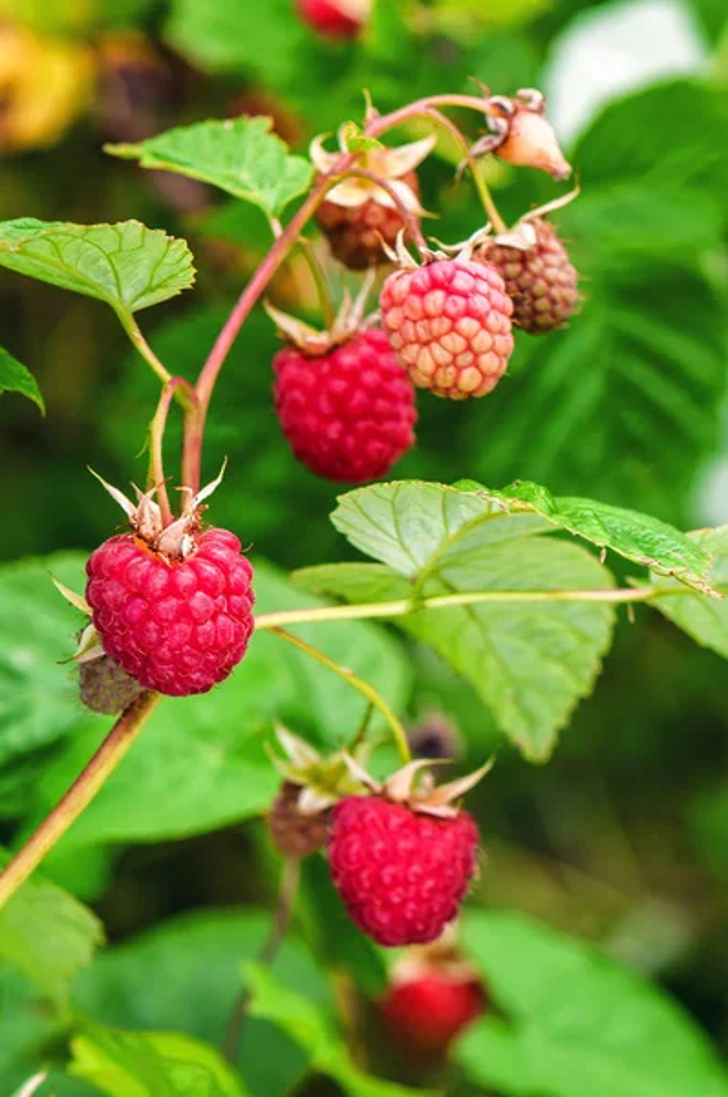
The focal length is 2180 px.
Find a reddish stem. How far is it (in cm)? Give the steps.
Location: (160, 437)
Edges: (165, 525), (174, 377)
Size in the image = √((174 - 165)² + (525 - 377)²) = 148 px
Physical size ≈ 1.7 cm
Depth = focal length · physical size / size in the image = 2180 · 1.7 / 148 = 25.0 cm
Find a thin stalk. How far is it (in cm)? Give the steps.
Location: (450, 602)
Edges: (256, 617), (692, 591)
Size in the image = √((692 - 256)² + (617 - 591)²) = 437 px
Physical size ≈ 5.3 cm
Depth = focal length · physical size / size in the image = 2180 · 5.3 / 437 = 26.4 cm
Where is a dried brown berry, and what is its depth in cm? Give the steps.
Location: (535, 275)
Edges: (514, 231), (558, 326)
Size in the image = √((558 - 514)² + (326 - 231)²) = 105 px
Physical size ≈ 1.3 cm
Depth = focal length · physical size / size in the image = 2180 · 1.3 / 105 = 27.0 cm
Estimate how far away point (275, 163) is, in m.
0.279
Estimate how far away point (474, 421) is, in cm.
41.8
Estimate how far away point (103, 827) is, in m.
0.339
